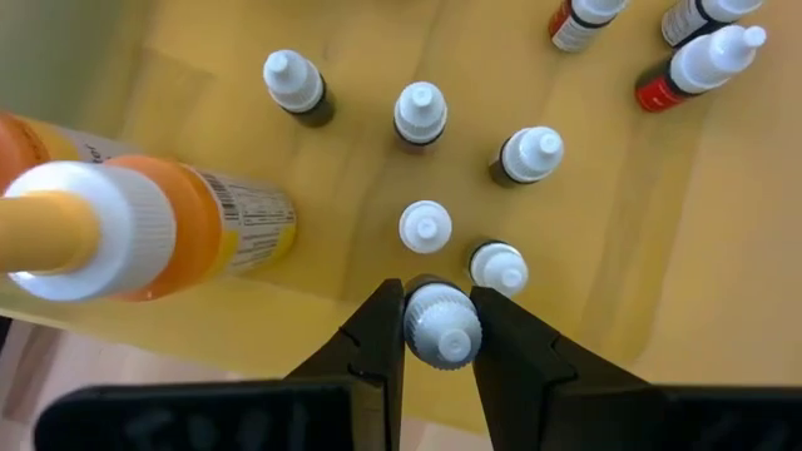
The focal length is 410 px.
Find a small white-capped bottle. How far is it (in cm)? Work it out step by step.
Location: (717, 55)
Endpoints: (690, 42), (711, 89)
Span in the image = √((711 − 690)² + (89 − 42)²) = 51 px
Actual span ≈ 1.7 cm
Depth = focal length × actual span / span in the image = 410 × 1.7 / 51 = 13.7 cm
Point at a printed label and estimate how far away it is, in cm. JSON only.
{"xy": [255, 207], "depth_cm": 12.7}
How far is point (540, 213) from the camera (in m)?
0.169
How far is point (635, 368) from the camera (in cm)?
16.9
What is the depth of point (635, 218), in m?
0.168
